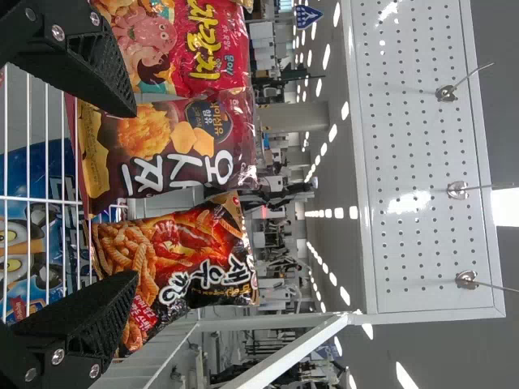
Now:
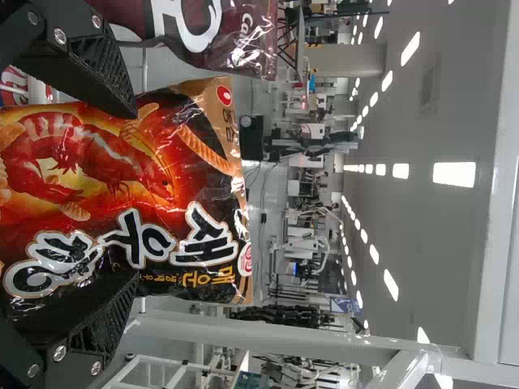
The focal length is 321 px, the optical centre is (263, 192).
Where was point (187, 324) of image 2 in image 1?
[225, 321]
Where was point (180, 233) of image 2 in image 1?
[226, 268]
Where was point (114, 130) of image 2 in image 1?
[192, 224]
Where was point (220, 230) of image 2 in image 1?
[242, 266]
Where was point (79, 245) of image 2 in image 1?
[185, 278]
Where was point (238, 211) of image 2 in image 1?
[248, 256]
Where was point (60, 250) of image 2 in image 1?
[180, 280]
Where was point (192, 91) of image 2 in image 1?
[221, 201]
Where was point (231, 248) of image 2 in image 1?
[247, 274]
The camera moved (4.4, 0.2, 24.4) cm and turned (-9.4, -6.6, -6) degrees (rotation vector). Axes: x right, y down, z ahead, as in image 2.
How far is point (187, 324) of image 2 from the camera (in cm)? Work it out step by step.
In image 1: (225, 321)
Lens distortion: small
Without the rotation = (225, 321) rotated by (9.4, 6.6, 6) degrees = (253, 260)
Disparity in x = 253 - 187 = 66 px
Pixels from centre = 253 - 263 = -10 px
Depth = (focal length * move right - pixels from centre * move ahead) / disparity = (321 * 4.4 - (-10) * 24.4) / 66 = (1412.4 - (-244)) / 66 = 1656.4 / 66 = 25.1 cm
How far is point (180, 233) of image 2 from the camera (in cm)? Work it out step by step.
In image 1: (226, 268)
Lens distortion: small
Without the rotation = (226, 268) rotated by (9.4, 6.6, 6) degrees = (259, 211)
Disparity in x = 259 - 180 = 79 px
Pixels from centre = 259 - 263 = -4 px
Depth = (focal length * move right - pixels from centre * move ahead) / disparity = (321 * 4.4 - (-4) * 24.4) / 79 = (1412.4 - (-97.6)) / 79 = 1510 / 79 = 19.1 cm
